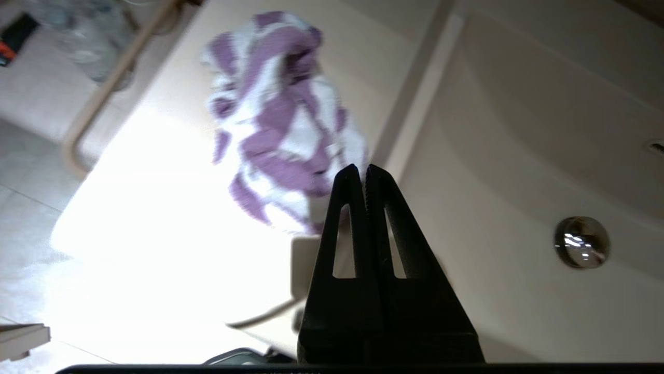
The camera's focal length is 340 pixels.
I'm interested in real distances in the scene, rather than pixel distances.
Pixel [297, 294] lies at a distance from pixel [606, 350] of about 37.9 centimeters.
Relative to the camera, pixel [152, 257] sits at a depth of 27.5 centimeters.
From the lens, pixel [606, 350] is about 39.1 centimeters away.
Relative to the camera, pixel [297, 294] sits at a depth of 28.5 centimeters.
